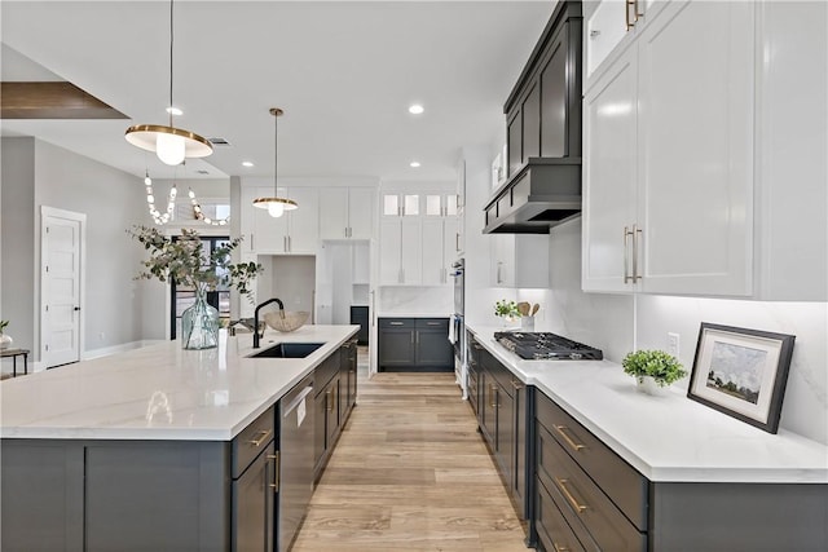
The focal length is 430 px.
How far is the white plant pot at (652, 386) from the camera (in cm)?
171.2
